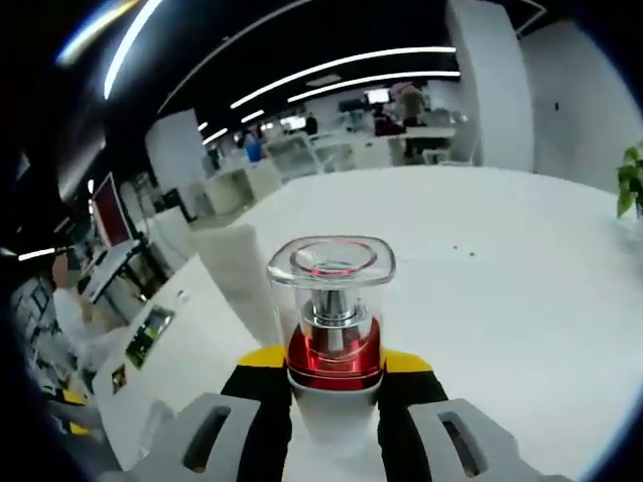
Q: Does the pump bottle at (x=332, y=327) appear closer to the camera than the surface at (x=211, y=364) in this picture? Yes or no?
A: yes
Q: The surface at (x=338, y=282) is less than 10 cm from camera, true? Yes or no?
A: yes
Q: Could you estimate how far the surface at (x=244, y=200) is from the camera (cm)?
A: 341.5 cm
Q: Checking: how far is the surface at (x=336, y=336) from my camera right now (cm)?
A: 6.9 cm
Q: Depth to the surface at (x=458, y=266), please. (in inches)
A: 10.9 in
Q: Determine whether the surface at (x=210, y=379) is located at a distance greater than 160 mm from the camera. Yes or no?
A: yes
